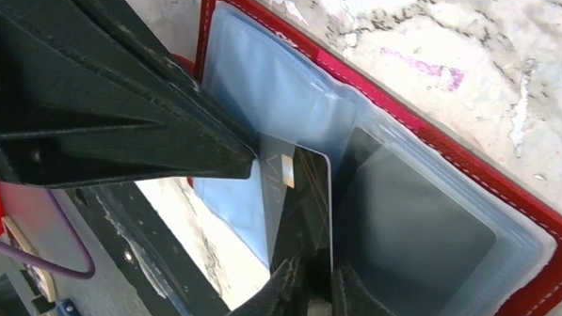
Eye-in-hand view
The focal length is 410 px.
- in this photo, which way does the open card holder @ (554, 259) have to slide to end up at the dark card @ (310, 202): right or left?
= left
- As seen in the frame, should the open card holder @ (554, 259) be carried up or down to reach the dark card @ (310, 202)?
= up
